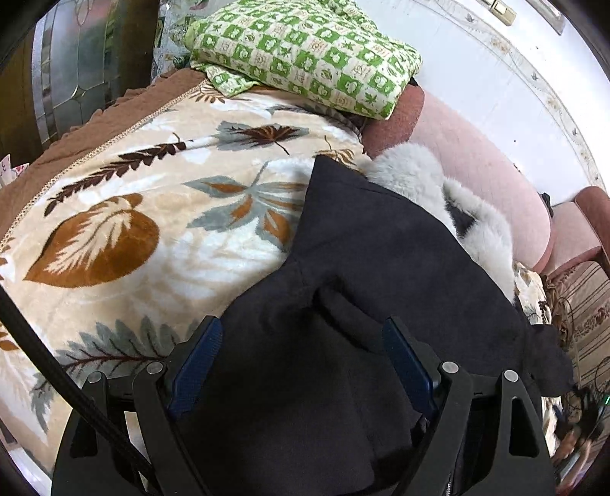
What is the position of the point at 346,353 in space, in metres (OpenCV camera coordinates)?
(0.031, 0.078, 0.162)

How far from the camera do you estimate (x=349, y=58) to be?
0.318 meters

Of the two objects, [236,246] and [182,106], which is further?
[182,106]

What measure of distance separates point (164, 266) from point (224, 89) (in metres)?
0.414

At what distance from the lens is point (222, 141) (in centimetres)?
31.5

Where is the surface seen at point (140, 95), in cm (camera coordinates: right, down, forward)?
(-34.0, -32.2, 32.1)

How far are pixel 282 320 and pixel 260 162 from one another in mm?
243

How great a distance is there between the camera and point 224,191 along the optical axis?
25.3 centimetres

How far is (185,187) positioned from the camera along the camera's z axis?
0.734ft

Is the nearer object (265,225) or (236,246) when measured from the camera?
(236,246)

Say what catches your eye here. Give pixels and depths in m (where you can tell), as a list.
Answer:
- leaf-print fleece blanket (151, 214): 0.189 m
- black fur-collared coat (380, 259)

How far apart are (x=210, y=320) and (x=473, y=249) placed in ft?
1.249

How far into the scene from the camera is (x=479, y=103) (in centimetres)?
50.9

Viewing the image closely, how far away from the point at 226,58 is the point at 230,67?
3.2 cm

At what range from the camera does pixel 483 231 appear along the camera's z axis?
1.095 ft

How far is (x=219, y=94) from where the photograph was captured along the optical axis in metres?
0.401

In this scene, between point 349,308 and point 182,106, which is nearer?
point 349,308

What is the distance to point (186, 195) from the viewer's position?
0.221 m
